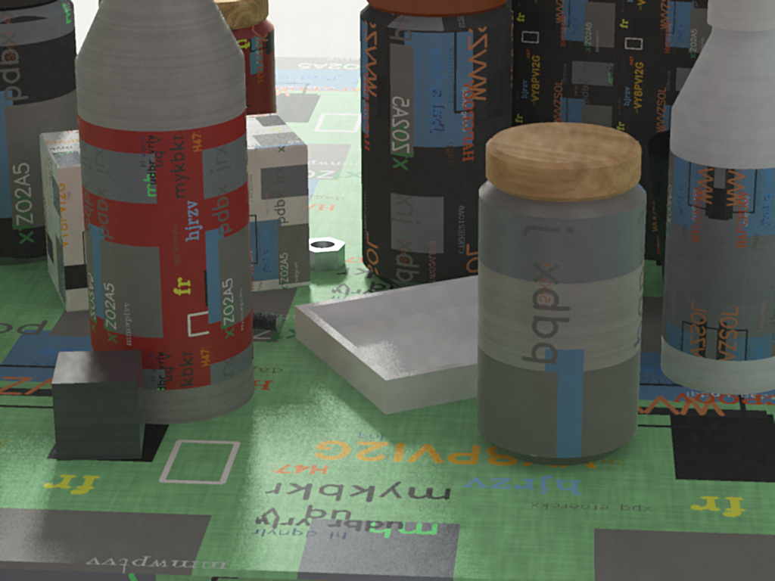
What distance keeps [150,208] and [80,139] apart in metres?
0.042

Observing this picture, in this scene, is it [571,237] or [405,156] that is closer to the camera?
[571,237]

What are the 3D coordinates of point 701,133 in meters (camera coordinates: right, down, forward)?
(0.125, -0.063, 0.842)

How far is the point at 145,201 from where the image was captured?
81.6cm

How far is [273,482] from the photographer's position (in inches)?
31.38

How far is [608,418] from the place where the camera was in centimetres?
80.2

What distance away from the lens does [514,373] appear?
0.796 meters

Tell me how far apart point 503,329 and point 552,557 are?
0.319ft

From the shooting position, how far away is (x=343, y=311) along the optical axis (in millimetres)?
939

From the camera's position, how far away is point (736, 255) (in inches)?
33.56

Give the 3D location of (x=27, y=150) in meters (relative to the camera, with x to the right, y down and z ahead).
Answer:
(-0.172, -0.067, 1.007)

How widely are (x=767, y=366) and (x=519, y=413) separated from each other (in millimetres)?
130

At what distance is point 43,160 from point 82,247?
0.186ft

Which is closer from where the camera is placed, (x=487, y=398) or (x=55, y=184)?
(x=487, y=398)

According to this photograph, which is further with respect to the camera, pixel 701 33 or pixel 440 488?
pixel 701 33

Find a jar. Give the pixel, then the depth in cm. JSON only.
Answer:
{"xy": [560, 292], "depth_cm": 77.9}

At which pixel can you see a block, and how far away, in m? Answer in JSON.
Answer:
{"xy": [98, 405], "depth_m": 0.809}

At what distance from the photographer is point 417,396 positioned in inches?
33.86

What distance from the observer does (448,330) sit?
0.936m
